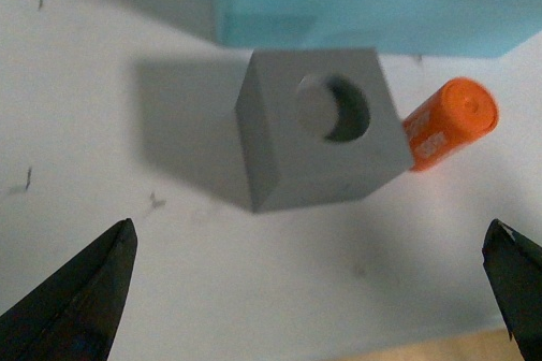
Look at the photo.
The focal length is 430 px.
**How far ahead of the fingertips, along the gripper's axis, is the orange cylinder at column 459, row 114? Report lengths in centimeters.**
18.6 centimeters.

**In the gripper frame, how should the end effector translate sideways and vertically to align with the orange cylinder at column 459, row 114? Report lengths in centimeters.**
Right 12.9 centimeters, then down 6.7 centimeters.

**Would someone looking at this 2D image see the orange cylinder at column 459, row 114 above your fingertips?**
Yes.

